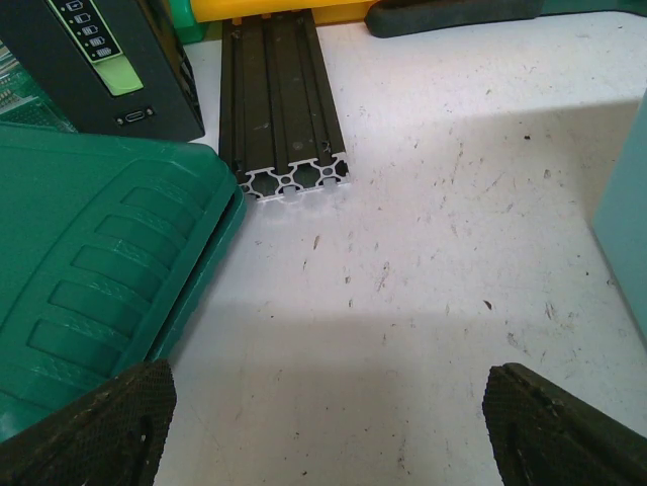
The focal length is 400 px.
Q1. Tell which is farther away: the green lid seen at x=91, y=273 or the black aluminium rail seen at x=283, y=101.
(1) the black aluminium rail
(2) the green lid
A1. 1

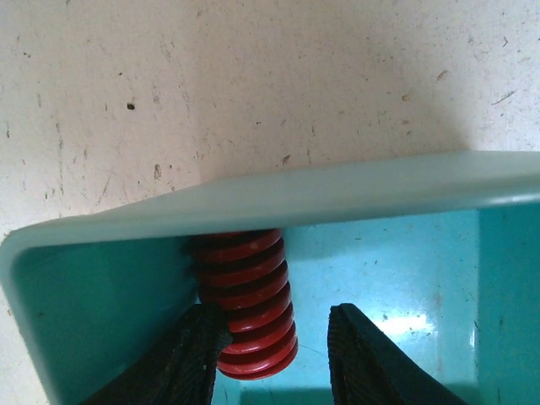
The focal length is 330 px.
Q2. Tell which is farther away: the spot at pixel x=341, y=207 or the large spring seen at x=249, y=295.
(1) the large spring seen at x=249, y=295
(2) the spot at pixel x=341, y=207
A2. 1

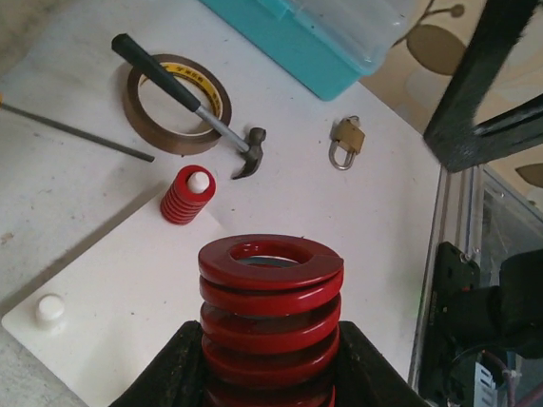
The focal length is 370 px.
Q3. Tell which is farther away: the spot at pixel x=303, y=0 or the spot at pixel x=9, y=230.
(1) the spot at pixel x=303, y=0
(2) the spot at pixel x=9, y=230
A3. 1

